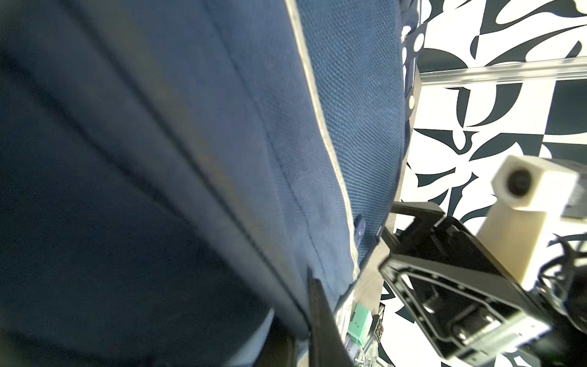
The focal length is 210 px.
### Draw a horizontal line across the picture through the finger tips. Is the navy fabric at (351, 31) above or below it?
above

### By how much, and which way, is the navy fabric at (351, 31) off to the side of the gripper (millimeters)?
right by 21 mm

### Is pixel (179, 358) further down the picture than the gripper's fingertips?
yes

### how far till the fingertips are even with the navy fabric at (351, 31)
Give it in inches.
~1.2 in

